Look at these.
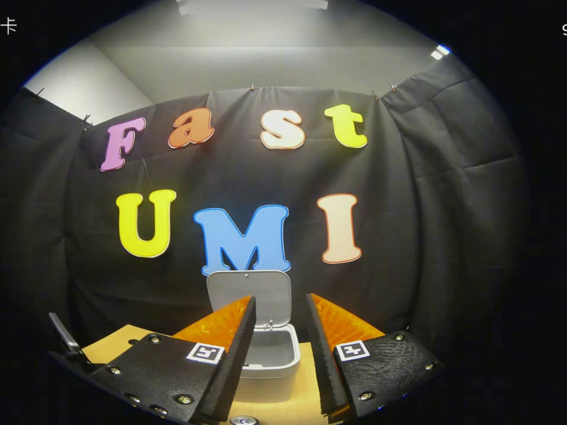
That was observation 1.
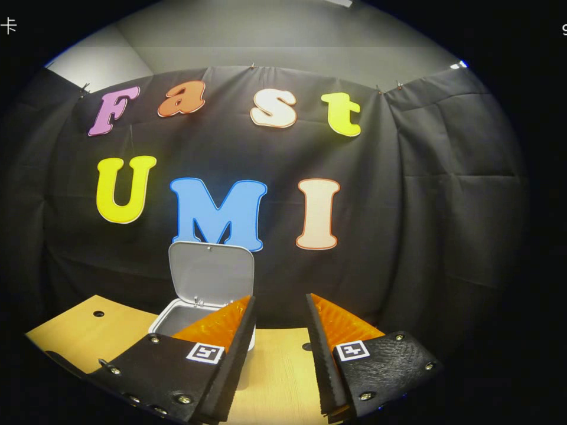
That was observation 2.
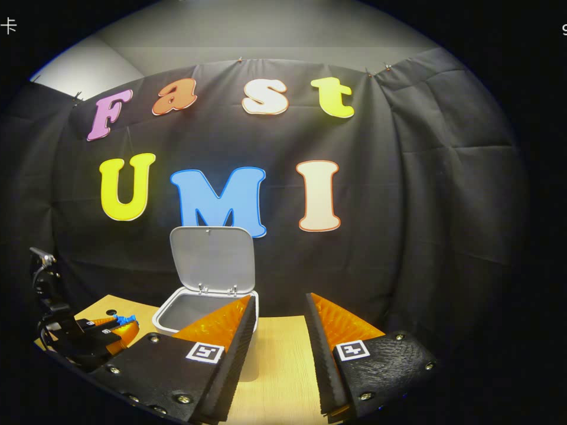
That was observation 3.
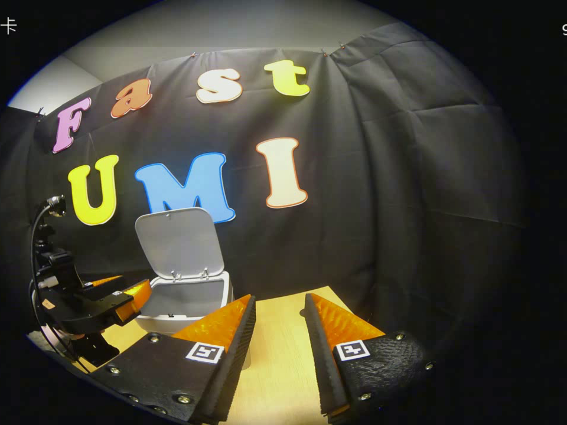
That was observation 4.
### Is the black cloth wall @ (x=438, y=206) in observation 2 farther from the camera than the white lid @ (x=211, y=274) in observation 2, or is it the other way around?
The black cloth wall.

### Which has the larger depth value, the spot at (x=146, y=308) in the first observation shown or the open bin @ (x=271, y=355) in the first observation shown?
The spot at (x=146, y=308) in the first observation shown.

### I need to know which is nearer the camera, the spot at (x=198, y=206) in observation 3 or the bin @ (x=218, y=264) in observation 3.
The bin @ (x=218, y=264) in observation 3.

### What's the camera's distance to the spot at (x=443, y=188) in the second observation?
20.2 inches.

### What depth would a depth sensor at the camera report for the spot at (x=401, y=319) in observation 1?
24.2 inches.

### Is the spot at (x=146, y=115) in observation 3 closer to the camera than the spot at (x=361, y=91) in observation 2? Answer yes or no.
Yes.

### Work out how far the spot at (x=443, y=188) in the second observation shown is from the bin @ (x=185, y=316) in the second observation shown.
36.9 inches.

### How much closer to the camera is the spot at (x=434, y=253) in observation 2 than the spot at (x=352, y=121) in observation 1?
10.0 inches.

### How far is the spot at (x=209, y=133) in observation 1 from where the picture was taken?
26.6 inches.

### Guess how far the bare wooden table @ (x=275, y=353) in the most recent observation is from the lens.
14.6 inches.

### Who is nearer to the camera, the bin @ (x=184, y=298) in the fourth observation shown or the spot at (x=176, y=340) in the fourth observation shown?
The spot at (x=176, y=340) in the fourth observation shown.

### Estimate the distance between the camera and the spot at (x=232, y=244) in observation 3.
15.2 inches.

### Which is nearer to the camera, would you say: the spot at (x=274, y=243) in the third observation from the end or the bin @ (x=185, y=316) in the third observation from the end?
The bin @ (x=185, y=316) in the third observation from the end.

